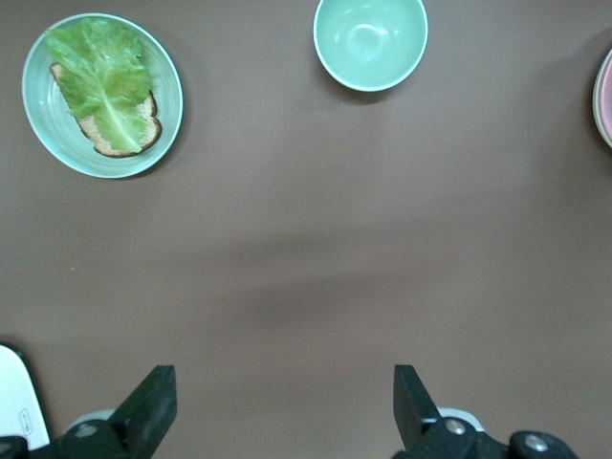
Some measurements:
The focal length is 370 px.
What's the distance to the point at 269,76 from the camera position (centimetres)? Estimated at 48.7 centimetres.
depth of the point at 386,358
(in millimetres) 559 millimetres or so.
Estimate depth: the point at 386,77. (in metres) That's 0.465 metres.
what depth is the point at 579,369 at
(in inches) 22.4 inches, roughly.
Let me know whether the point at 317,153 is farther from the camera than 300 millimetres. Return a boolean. True
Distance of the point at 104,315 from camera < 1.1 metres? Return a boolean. True
